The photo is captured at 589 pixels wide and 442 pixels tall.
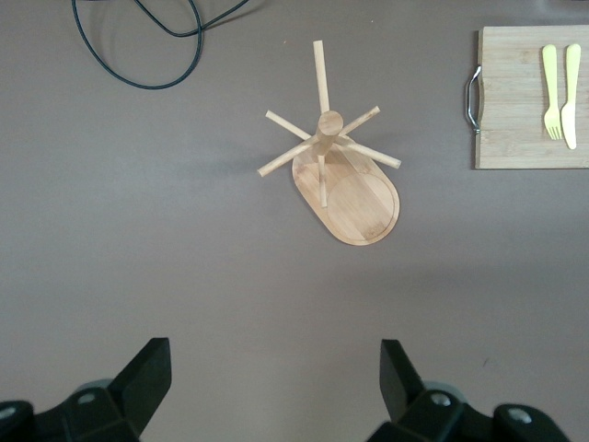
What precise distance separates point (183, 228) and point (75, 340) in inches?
11.63

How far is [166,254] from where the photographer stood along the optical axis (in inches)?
25.55

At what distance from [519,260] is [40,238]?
87.8 centimetres

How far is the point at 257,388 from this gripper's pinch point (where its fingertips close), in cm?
56.5

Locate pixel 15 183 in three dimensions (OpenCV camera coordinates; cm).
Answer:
(-51.1, -7.5, 64.0)

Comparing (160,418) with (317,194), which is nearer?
(317,194)

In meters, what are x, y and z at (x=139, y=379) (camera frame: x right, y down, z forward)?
(-0.054, 0.053, 0.121)

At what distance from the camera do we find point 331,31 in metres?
0.618

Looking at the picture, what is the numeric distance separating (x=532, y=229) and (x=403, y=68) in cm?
37.2

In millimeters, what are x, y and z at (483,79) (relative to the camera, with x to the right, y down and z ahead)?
(319, -249, 606)

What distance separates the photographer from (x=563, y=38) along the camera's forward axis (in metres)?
0.598

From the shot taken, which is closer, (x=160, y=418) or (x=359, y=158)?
(x=359, y=158)

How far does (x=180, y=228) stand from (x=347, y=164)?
1.050 feet

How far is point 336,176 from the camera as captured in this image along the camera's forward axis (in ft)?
2.059

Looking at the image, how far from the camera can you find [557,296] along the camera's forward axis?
2.137ft

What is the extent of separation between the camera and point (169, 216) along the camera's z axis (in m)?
0.644

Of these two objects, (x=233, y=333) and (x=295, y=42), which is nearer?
(x=295, y=42)

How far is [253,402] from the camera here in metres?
0.671

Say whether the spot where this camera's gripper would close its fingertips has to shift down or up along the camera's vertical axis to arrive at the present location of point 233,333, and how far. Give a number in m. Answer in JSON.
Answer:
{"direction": "down", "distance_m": 0.139}

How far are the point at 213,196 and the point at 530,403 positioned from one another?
2.322ft

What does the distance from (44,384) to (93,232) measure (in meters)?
0.307

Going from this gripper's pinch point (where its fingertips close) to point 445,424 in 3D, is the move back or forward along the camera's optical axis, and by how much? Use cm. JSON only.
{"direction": "back", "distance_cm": 7.0}

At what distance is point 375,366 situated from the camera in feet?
2.180

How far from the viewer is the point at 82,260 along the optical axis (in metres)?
0.650

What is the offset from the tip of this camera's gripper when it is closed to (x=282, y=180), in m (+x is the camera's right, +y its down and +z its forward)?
(-0.017, -0.141, 0.474)
